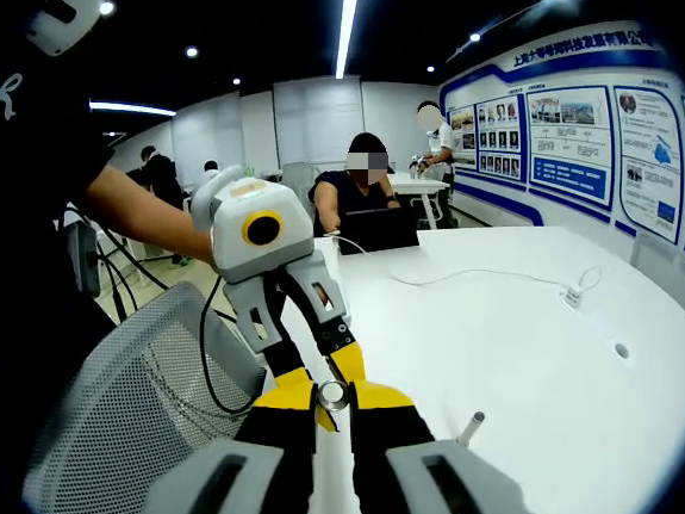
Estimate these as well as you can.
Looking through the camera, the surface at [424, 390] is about 26 cm away.
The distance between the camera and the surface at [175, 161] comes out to 411 cm.
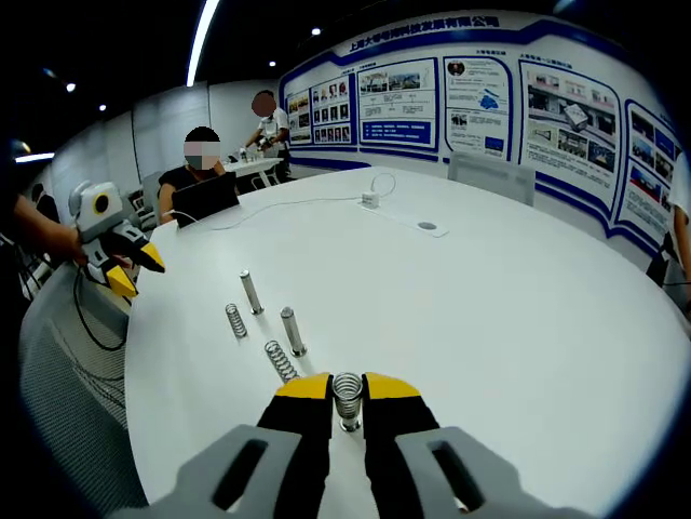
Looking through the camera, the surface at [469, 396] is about 16 cm away.
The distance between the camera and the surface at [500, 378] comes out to 17 cm.
